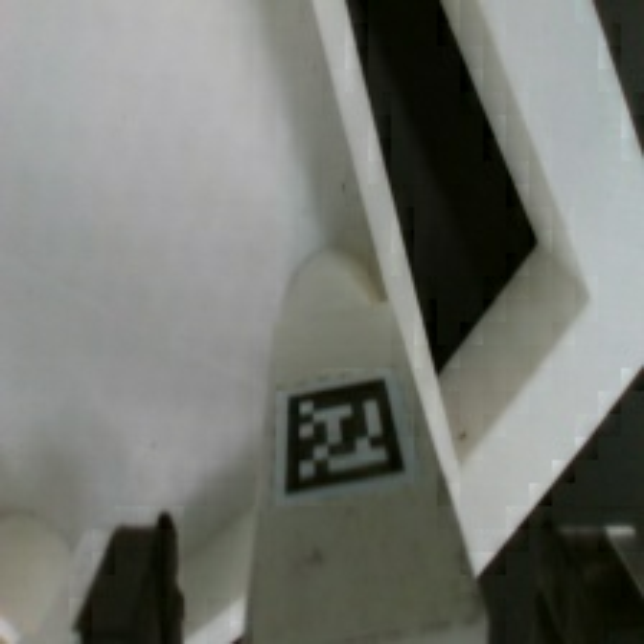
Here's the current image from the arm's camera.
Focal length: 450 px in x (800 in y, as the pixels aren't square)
- Does the point at (288, 237) sit beyond the 87 mm mark from the camera? Reply YES or NO.
- YES
- How far away does the point at (536, 372) sit from the point where this was shot? Answer in mm.
- 120 mm
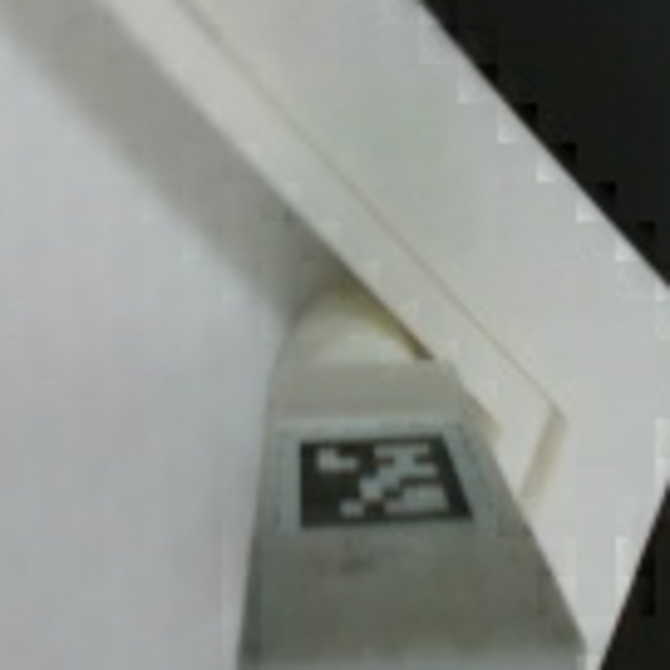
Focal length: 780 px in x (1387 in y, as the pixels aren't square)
- Does the point at (238, 160) sit beyond the 70 mm mark from the camera? Reply YES or NO.
- YES
- How far away does the point at (475, 12) sit from the point where this was shot? Answer in mm.
- 155 mm
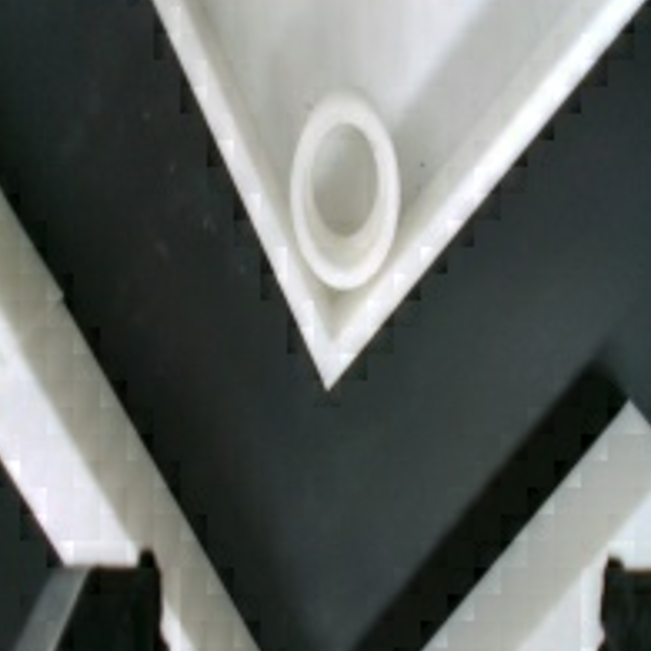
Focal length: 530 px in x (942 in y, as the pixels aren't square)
- Does the point at (612, 218) sit beyond the 90 mm mark from the camera? Reply YES or NO.
- YES
- How far away does the round socket at pixel (345, 188) sit from the point where this was shot? Answer in mm.
- 182 mm
